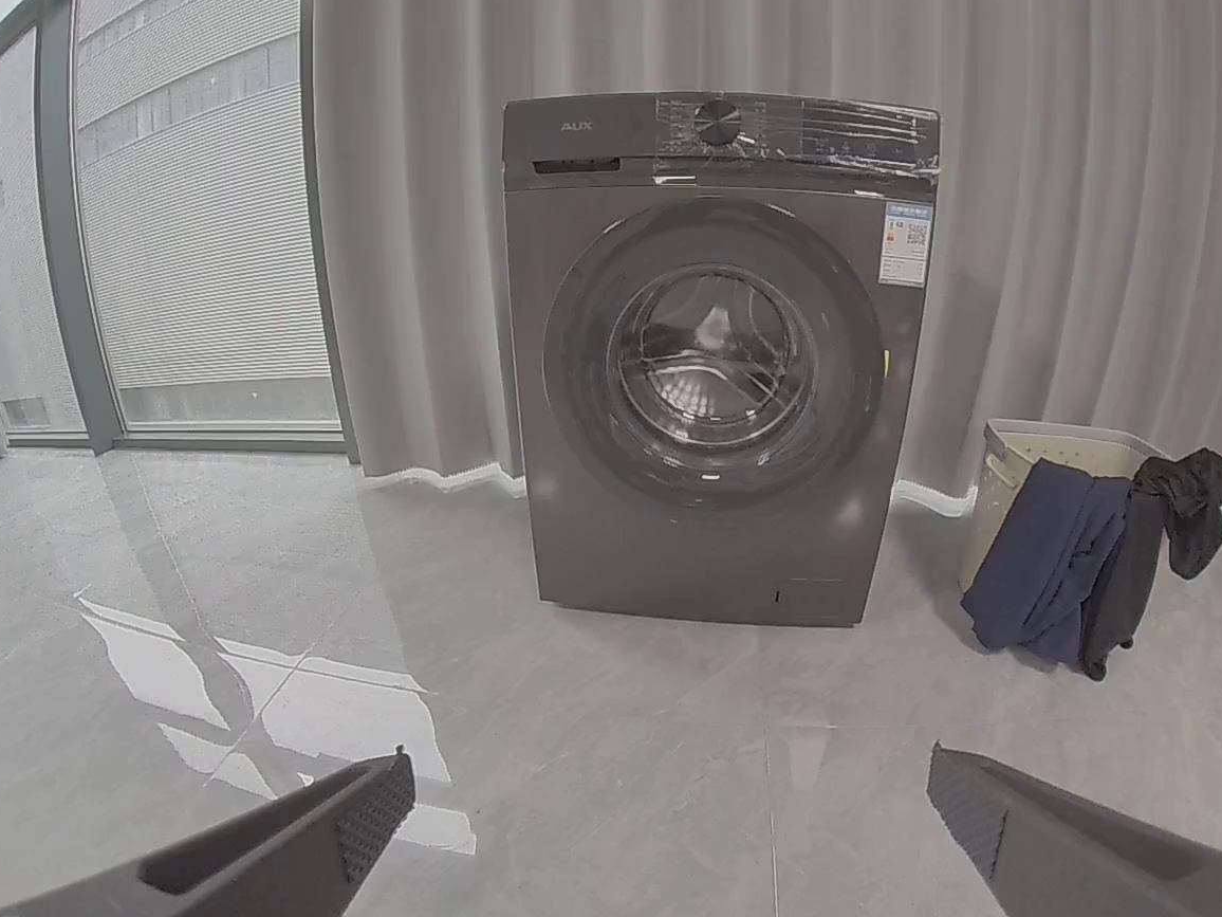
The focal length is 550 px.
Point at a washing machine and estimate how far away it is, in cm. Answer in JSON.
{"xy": [713, 262], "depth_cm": 71.9}
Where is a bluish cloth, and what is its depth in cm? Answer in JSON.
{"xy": [1066, 521], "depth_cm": 75.1}
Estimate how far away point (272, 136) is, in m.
1.25
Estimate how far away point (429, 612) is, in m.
1.00
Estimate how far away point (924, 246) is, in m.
0.67
